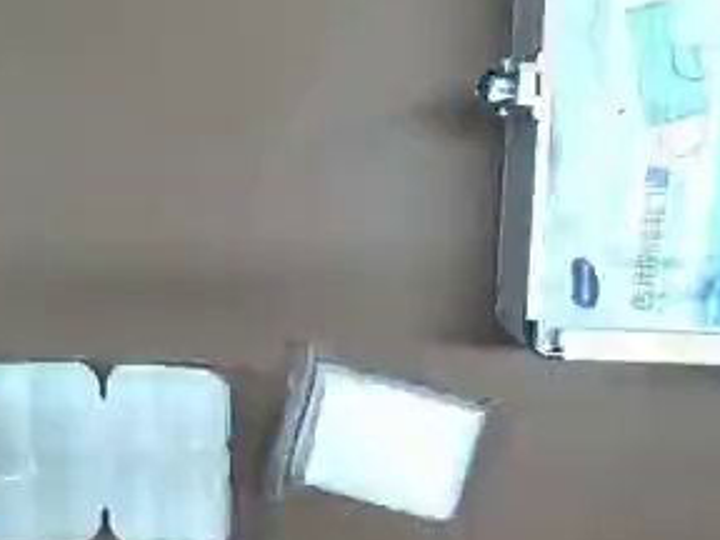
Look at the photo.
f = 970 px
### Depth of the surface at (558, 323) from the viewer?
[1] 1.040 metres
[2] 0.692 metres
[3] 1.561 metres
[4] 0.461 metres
[4]

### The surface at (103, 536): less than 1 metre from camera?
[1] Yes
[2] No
[1]

